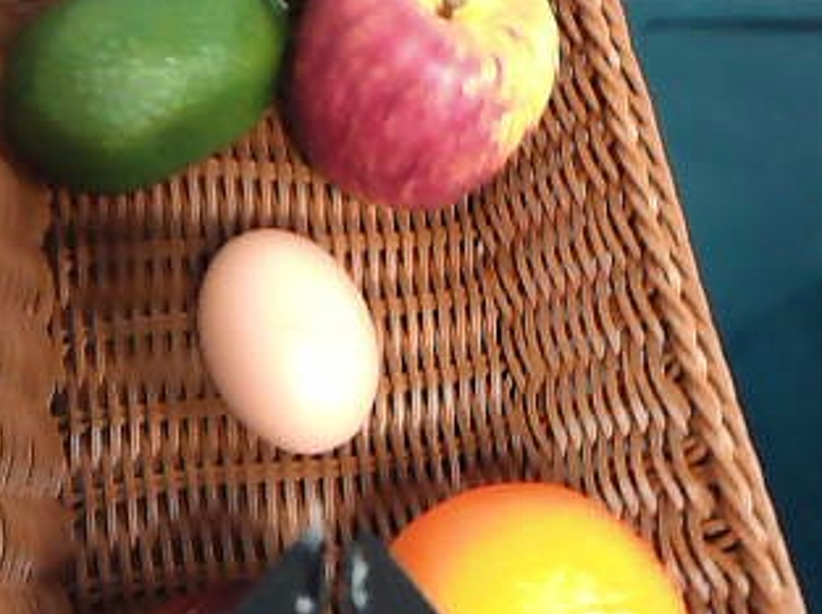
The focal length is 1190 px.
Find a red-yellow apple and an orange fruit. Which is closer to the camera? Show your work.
Red-yellow apple: pixel (426, 40), depth ≈ 29.8 cm
Orange fruit: pixel (550, 589), depth ≈ 26.5 cm
Depths: 26.5 < 29.8
Answer: orange fruit
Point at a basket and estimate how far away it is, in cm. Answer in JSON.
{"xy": [87, 484], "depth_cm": 30.4}
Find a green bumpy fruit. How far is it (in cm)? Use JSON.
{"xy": [145, 66], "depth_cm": 29.3}
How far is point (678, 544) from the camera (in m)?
0.303
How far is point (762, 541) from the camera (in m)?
0.292
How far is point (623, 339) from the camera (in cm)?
32.2
